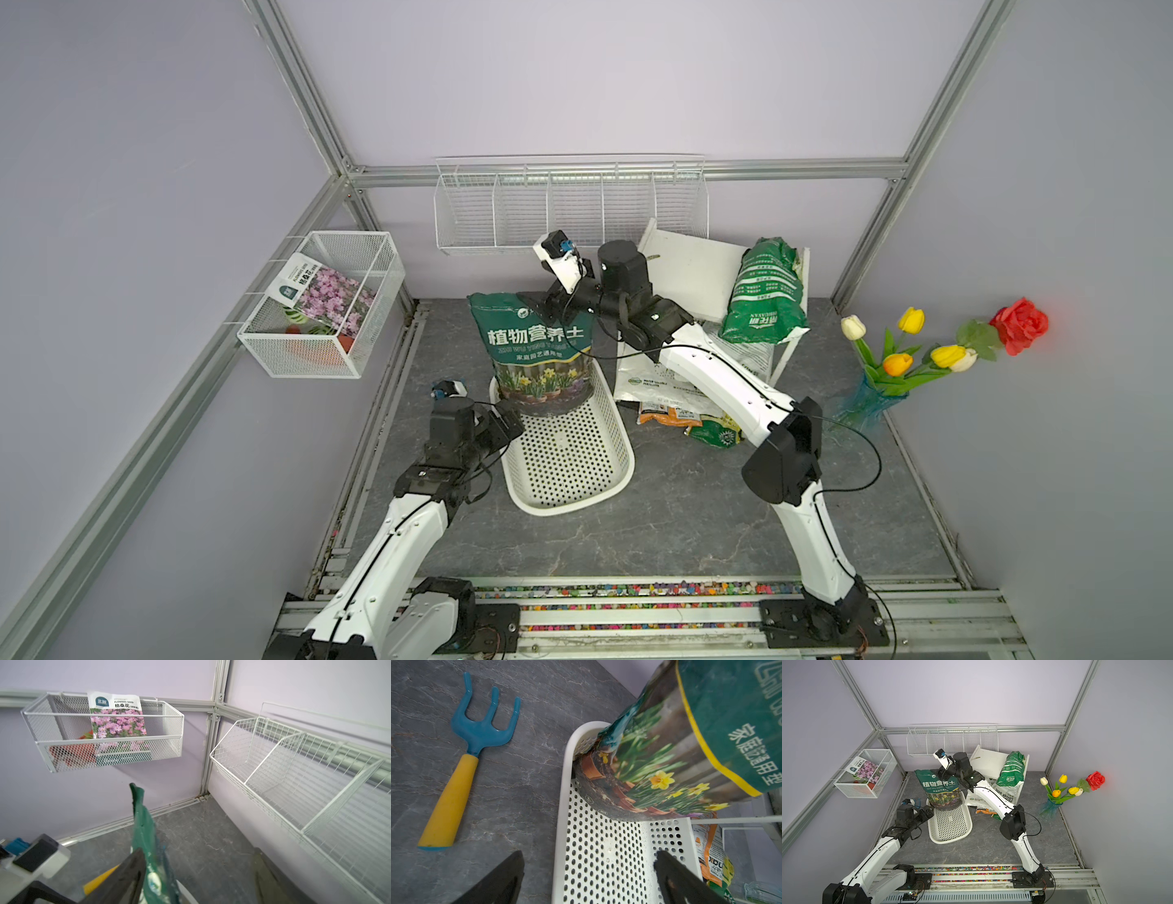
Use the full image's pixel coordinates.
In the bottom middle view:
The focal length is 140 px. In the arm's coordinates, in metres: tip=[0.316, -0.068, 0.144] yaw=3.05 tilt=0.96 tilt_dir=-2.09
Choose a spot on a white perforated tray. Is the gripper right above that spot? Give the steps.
White perforated tray: at (562, 787)
Spot straight below the gripper: (564, 852)
Offset right in the image ≈ -0.008 m
Offset up in the image ≈ 0.061 m
Image right, in the arm's axes = (cos(yaw), sin(yaw)) = (cos(3.05), sin(3.05)) = (-0.996, 0.091)
Image up, in the arm's axes = (-sin(yaw), cos(yaw)) = (-0.091, -0.996)
Move = offset right * image right + offset up * image up = -0.008 * (-0.996, 0.091) + 0.061 * (-0.091, -0.996) = (0.002, -0.061) m
Target = tip + move = (0.316, -0.068) + (0.002, -0.061) = (0.318, -0.129) m
Distance to move = sqrt(0.002^2 + (-0.061)^2) = 0.061 m
Lined up (within 0.02 m)? 0.061 >= 0.02, so no
